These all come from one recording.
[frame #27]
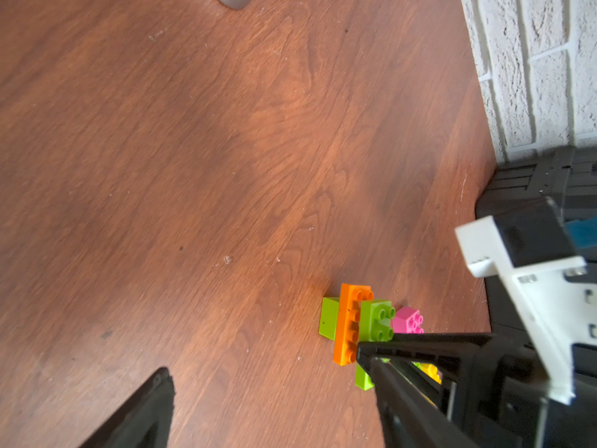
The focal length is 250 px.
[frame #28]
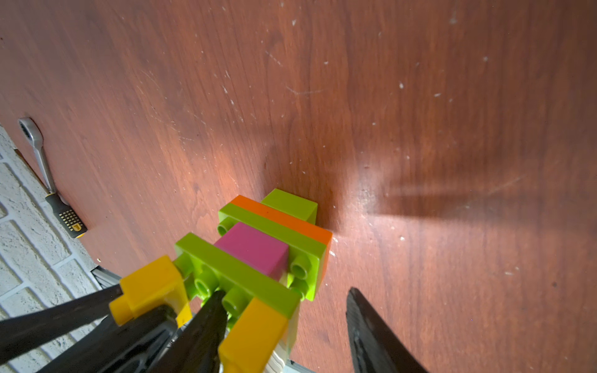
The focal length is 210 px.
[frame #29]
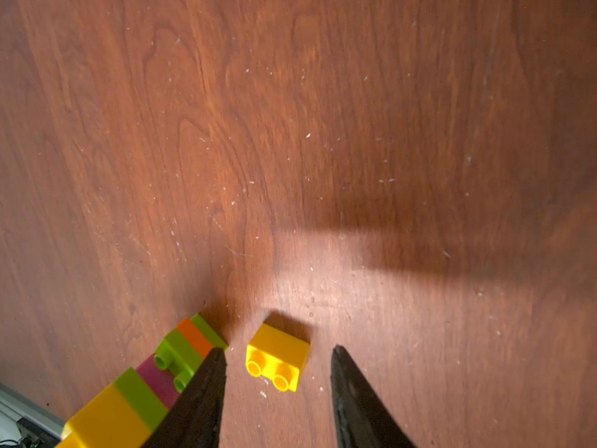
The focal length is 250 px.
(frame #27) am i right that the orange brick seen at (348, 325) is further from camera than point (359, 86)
No
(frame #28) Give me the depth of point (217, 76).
About 128 mm
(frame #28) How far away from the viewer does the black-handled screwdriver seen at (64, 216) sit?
About 418 mm
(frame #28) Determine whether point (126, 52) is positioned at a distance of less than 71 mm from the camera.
No
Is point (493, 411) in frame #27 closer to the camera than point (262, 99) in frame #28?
No
